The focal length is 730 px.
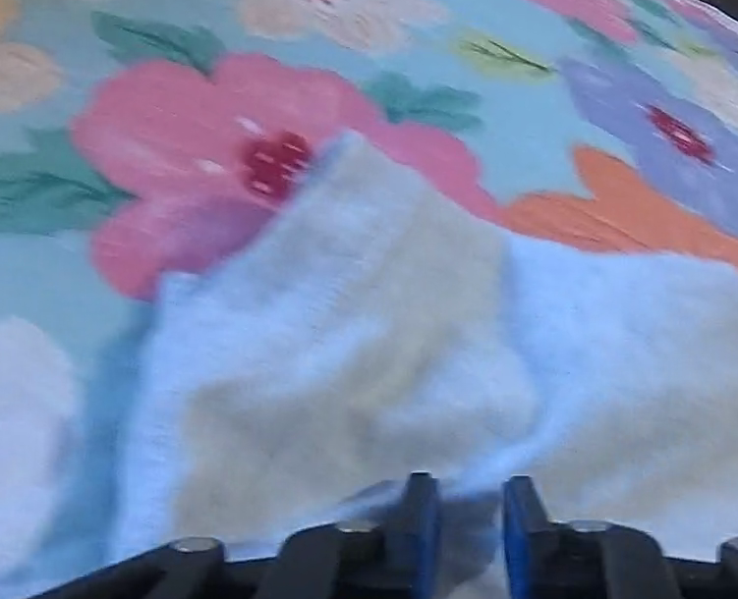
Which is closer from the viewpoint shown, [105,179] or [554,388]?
[554,388]

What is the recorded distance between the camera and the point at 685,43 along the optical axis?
1.859 ft

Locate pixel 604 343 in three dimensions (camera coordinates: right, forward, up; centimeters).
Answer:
(5.8, 17.6, -1.1)

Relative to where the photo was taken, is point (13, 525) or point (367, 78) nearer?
point (13, 525)

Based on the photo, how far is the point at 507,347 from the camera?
0.575ft

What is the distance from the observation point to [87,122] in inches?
9.40

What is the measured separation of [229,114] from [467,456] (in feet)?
0.564

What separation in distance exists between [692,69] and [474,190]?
0.345m

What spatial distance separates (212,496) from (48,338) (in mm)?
70

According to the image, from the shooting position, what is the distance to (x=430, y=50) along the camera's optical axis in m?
0.363

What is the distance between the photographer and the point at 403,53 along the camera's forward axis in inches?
13.83

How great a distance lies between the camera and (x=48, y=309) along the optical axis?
7.01 inches

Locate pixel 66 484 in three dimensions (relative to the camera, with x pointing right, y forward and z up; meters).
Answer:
(-0.066, 0.146, -0.039)

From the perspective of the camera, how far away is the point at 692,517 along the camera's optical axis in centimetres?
16.2

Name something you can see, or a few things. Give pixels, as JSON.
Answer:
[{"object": "pale sweater", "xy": [410, 346]}]

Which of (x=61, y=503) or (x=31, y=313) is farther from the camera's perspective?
(x=31, y=313)

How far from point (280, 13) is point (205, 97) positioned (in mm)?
102

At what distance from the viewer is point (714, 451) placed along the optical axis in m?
0.172
